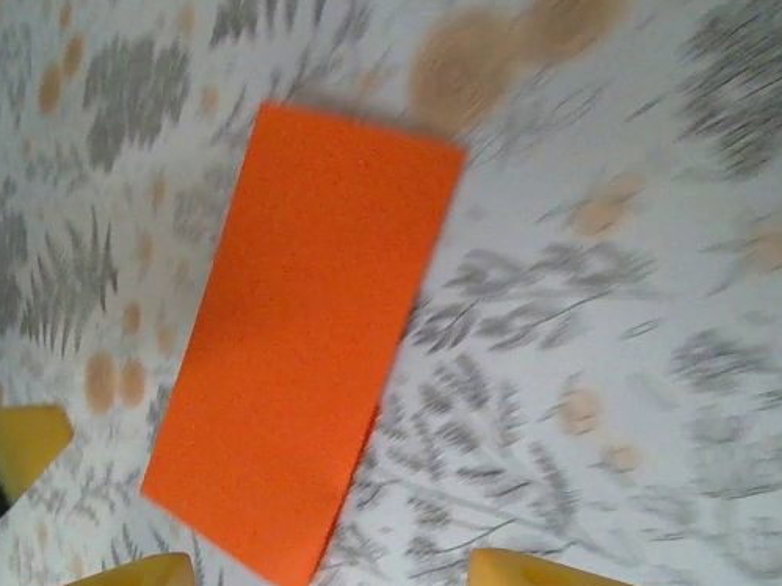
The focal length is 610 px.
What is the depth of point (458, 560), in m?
0.22
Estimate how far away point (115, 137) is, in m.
0.40
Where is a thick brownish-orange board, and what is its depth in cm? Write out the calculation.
Location: (342, 199)
Edges: (224, 549), (366, 122)
Apparent span = √((366 - 224)² + (549 - 122)²) = 450 px
Real span ≈ 19.3 cm
Depth = focal length · real span / apparent span = 610 · 19.3 / 450 = 26.2 cm
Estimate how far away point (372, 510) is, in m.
0.25
